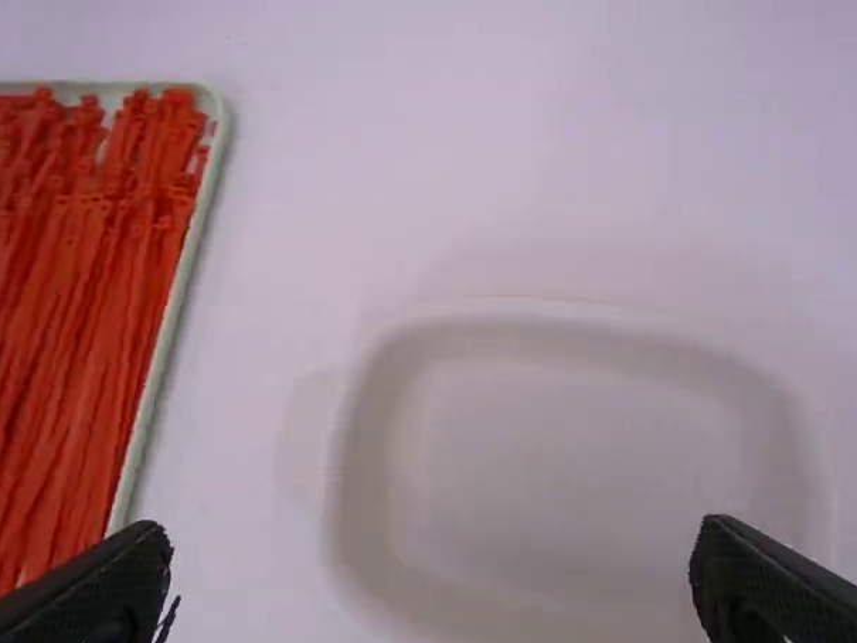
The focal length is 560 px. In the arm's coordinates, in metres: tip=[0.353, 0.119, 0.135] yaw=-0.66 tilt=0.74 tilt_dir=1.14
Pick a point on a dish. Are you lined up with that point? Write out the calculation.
Dish: at (571, 424)
Where the gripper would land if lowered vertically: (512, 516)
Offset right in the image ≈ 0.029 m
Offset up in the image ≈ 0.041 m
Image right, in the arm's axes = (cos(yaw), sin(yaw)) = (cos(-0.66), sin(-0.66)) = (0.790, -0.613)
Image up, in the arm's axes = (-sin(yaw), cos(yaw)) = (0.613, 0.790)
Move = offset right × image right + offset up × image up = 0.029 × (0.790, -0.613) + 0.041 × (0.613, 0.790) = (0.048, 0.015) m
Target = tip + move = (0.353, 0.119) + (0.048, 0.015) = (0.401, 0.134) m
Distance to move = √(0.048² + 0.015²) = 0.050 m
Lined up (within 0.02 m)? 0.050 ≥ 0.02, so no
